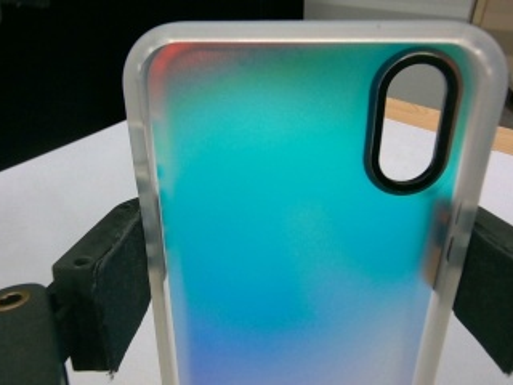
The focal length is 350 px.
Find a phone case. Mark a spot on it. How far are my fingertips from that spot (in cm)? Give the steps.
Where the fingertips would meet: pixel (289, 218), depth ≈ 11.2 cm
Phone case: pixel (297, 241), depth ≈ 7.7 cm
Forward = object depth - fingertip depth = 7.7 - 11.2 = -3.5 cm
Right of the fingertips ≈ -0.1 cm
Down from the fingertips ≈ 0.3 cm
Total distance = sqrt(forward^2 + right^2 + down^2) = sqrt((-3.5)^2 + (-0.1)^2 + 0.3^2) = 3.5 cm
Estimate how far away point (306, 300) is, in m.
0.09
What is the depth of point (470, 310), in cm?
7.7
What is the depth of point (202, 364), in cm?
9.3
